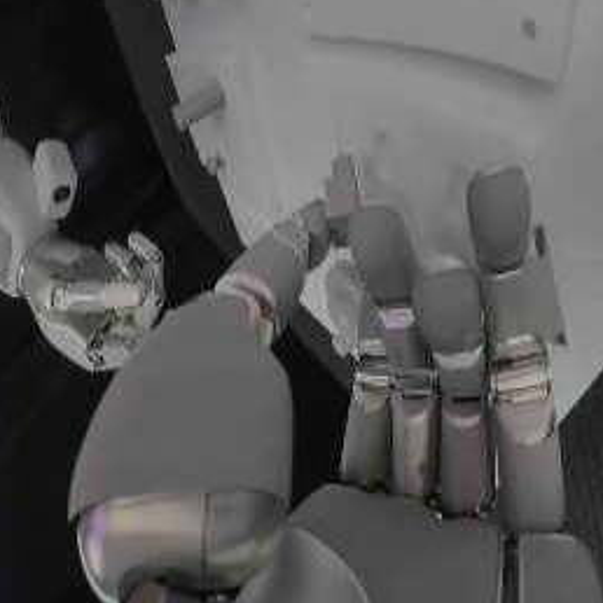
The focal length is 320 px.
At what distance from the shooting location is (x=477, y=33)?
72mm

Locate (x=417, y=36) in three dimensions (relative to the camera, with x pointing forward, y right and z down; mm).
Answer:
(89, 37, -72)

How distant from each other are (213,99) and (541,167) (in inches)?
8.08

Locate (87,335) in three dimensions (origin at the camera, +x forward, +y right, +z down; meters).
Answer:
(0.244, -0.186, 0.023)

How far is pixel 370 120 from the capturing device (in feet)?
0.420

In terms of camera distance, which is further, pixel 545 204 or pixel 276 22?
pixel 276 22

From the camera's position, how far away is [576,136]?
0.223ft

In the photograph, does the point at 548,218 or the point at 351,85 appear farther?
the point at 351,85

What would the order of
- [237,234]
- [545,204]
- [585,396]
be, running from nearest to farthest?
1. [545,204]
2. [585,396]
3. [237,234]

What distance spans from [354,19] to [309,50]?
4.0 centimetres

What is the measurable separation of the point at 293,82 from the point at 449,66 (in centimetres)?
9.6

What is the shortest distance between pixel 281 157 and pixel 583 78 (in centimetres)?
18.2

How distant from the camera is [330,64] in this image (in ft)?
0.444

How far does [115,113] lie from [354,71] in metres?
0.838

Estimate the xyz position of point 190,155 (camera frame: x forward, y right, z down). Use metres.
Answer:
(0.432, -0.162, -0.167)

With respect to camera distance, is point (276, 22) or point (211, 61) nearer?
point (276, 22)

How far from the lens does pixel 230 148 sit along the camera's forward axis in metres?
0.257

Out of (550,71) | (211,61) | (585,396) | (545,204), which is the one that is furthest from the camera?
(211,61)

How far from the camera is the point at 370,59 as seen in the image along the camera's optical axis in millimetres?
117

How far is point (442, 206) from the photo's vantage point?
0.118m

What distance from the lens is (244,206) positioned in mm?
327

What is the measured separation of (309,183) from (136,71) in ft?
1.519

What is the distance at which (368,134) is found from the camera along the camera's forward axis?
0.133 meters
